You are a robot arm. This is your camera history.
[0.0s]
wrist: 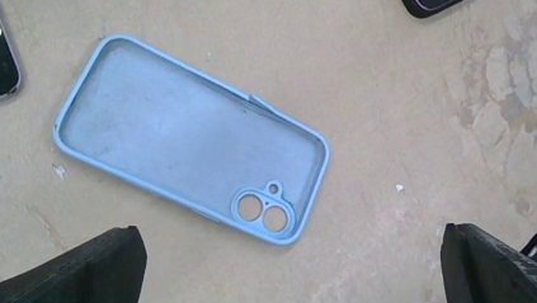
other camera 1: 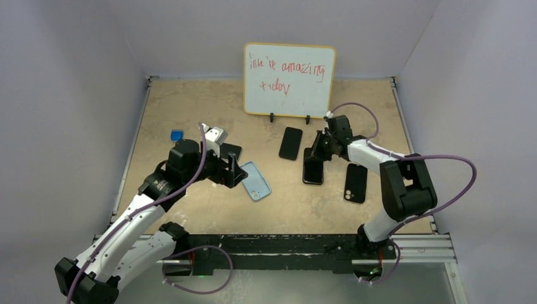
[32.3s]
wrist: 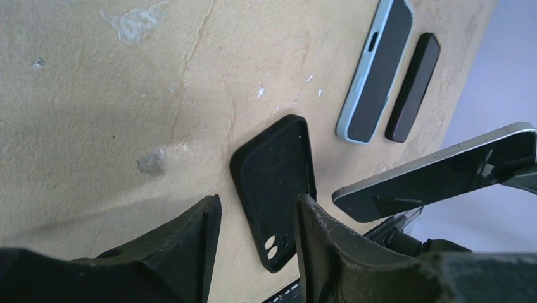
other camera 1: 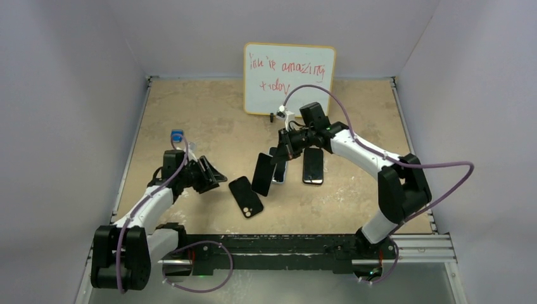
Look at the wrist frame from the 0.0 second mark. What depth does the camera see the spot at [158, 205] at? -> 0.318 metres.
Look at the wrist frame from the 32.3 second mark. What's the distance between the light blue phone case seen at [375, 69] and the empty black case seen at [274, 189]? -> 0.157 metres.
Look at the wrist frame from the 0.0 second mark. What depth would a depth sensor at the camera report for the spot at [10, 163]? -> 0.300 metres.
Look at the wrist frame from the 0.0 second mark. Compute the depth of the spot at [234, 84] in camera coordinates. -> 0.343 metres.
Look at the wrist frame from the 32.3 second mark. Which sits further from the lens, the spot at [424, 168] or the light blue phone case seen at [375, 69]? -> The light blue phone case seen at [375, 69].
